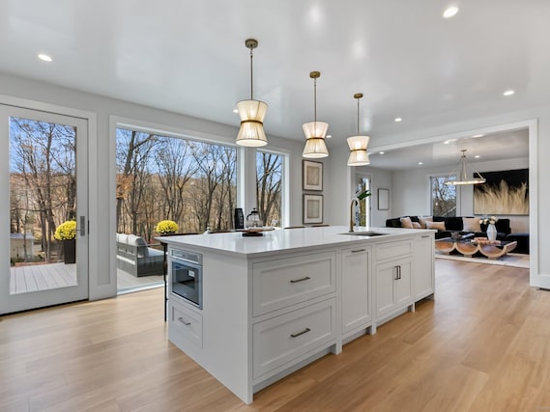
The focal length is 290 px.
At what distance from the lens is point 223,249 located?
5.59 feet

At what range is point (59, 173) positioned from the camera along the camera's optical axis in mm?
3320

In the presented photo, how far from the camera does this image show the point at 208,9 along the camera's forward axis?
6.63ft

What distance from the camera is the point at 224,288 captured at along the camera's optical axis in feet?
5.76

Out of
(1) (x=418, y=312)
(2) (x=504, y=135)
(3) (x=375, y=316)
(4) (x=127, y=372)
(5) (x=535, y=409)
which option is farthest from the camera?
(2) (x=504, y=135)

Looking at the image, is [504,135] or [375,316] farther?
[504,135]

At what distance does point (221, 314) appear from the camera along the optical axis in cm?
178

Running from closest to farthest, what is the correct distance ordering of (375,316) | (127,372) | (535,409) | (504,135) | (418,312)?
1. (535,409)
2. (127,372)
3. (375,316)
4. (418,312)
5. (504,135)

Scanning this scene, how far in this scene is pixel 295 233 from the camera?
286 cm

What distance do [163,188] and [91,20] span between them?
2.61 meters

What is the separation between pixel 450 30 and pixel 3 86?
4210 millimetres

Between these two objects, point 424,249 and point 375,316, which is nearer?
point 375,316

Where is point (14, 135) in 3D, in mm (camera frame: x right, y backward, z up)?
(-2744, -3079, 743)

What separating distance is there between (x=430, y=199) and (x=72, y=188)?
993 cm

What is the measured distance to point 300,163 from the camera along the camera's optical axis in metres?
5.95

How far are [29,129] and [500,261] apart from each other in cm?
773

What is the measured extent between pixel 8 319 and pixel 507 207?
1045cm

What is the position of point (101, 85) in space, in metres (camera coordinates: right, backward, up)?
(-1.94, -3.27, 1.36)

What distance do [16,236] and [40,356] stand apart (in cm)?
155

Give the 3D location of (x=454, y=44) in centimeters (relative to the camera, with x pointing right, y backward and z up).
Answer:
(152, -242, 136)

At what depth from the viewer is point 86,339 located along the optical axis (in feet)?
8.06

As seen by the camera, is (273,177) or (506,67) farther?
(273,177)

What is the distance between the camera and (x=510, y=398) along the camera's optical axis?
1624 mm
